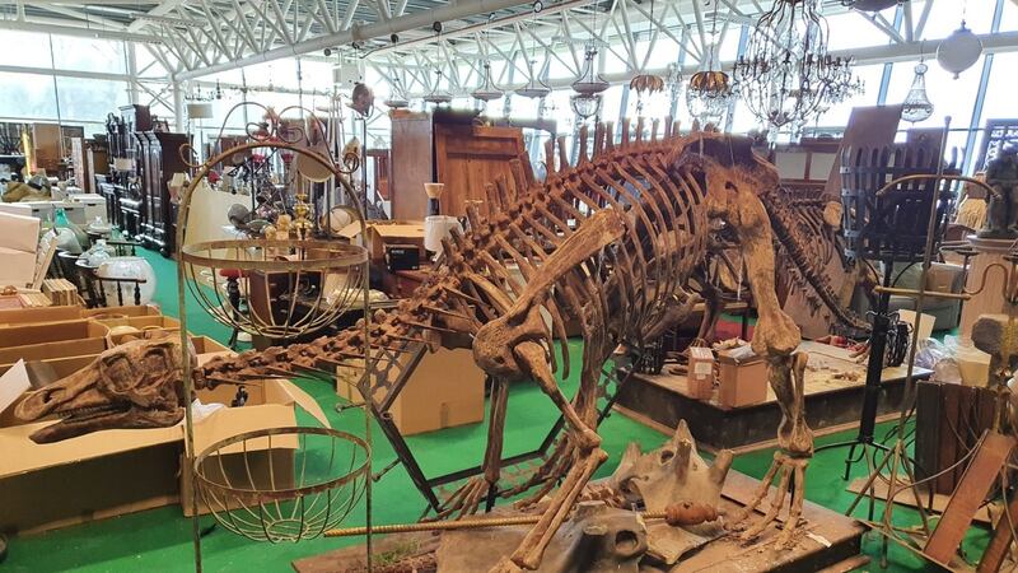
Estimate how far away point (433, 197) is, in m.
5.703
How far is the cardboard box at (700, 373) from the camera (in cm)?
440.6
